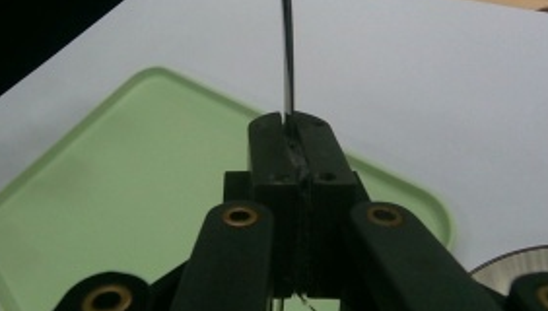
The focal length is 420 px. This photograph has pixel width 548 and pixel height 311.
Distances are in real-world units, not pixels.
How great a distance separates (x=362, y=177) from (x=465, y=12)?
21.3 centimetres

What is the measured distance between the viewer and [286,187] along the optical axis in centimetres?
8.2

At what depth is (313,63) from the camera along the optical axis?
431 mm

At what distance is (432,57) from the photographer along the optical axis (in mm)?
392

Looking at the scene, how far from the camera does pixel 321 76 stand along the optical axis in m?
0.415

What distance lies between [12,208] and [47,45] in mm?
761

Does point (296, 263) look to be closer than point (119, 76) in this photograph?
Yes

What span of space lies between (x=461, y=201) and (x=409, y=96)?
107mm

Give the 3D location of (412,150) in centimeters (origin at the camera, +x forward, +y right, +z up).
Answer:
(33.9, 10.9, 0.4)

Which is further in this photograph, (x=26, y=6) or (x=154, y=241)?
(x=26, y=6)

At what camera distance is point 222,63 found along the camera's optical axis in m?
0.473

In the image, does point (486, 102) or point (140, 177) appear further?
point (140, 177)

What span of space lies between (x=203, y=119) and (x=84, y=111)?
6.70 inches

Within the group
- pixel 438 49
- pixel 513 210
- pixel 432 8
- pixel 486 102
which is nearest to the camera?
pixel 513 210

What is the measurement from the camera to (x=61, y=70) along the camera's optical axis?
1.827 ft

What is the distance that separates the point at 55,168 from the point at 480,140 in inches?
16.03

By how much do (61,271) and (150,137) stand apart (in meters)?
0.148

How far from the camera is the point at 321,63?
0.428 metres

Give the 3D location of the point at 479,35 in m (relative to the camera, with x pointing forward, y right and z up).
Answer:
(0.391, 0.188, 0.110)

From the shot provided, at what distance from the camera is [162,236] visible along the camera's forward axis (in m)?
0.355

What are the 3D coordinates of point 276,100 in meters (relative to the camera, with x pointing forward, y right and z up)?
(0.414, 0.002, 0.055)

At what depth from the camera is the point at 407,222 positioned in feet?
0.239

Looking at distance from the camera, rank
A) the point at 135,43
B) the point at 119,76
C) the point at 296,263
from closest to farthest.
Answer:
the point at 296,263 < the point at 119,76 < the point at 135,43
